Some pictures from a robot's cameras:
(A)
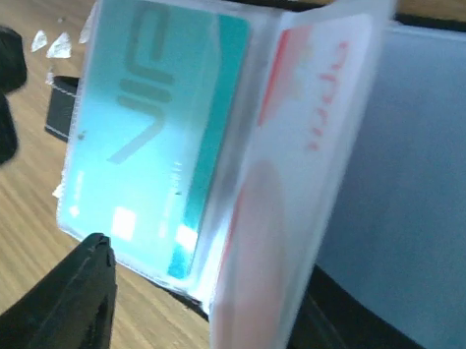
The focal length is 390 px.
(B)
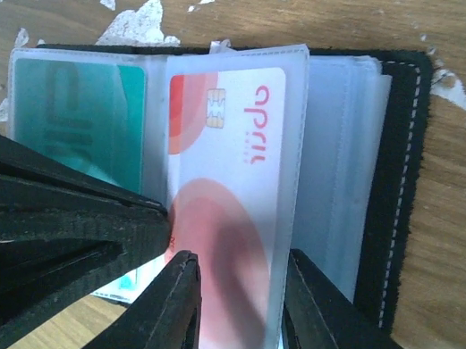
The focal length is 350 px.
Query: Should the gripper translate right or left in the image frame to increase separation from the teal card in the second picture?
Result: Right
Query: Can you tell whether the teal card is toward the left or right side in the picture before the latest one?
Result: Left
